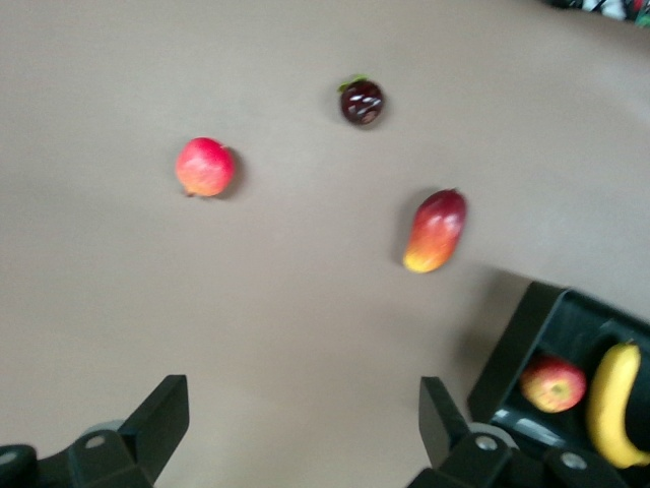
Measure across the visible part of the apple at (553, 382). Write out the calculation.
Actual size ≈ 7.6 cm
Endpoints: (537, 408), (567, 361)
Size in pixels = sqrt((567 - 537)^2 + (408 - 361)^2) = 56 px
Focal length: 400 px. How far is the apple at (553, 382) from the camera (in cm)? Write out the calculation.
Depth = focal length * actual size / size in pixels = 400 * 7.6 / 56 = 54.3 cm
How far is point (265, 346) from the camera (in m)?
0.62
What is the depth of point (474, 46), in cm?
53.7
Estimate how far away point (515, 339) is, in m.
0.53
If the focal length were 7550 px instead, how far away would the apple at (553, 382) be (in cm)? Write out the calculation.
Depth = focal length * actual size / size in pixels = 7550 * 7.6 / 56 = 1024.6 cm
